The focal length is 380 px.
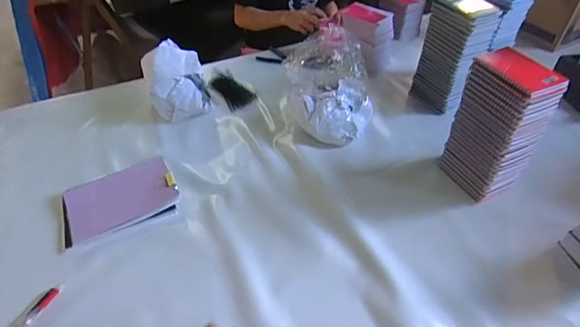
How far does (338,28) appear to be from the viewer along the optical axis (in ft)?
3.136

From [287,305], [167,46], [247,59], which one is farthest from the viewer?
[247,59]

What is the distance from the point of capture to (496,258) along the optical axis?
715 mm

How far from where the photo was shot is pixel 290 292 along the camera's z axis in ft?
2.197

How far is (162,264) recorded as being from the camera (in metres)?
0.712

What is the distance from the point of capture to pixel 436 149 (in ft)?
2.916

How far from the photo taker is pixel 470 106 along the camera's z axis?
732 mm

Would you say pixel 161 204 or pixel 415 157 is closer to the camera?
pixel 161 204

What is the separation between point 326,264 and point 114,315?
0.380 meters

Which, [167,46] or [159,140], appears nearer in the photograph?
[159,140]

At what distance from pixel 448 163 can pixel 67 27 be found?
7.936 feet

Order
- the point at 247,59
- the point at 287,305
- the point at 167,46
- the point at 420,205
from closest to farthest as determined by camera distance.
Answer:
the point at 287,305 < the point at 420,205 < the point at 167,46 < the point at 247,59

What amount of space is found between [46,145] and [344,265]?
2.621 ft

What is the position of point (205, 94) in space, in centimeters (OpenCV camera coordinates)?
(-23.8, -19.6, 106.4)

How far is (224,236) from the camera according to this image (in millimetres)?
758

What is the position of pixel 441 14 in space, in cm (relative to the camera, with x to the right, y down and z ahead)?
(35.7, -35.1, 89.1)

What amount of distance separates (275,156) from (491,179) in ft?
1.538

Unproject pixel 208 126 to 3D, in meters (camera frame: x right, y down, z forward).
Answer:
(-0.213, -0.097, 0.988)

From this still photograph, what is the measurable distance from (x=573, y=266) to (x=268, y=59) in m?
0.946

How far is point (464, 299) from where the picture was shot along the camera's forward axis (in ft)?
2.142

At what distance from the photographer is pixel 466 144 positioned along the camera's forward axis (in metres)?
0.771

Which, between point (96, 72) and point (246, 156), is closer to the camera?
point (246, 156)

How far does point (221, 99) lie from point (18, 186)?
52.3cm
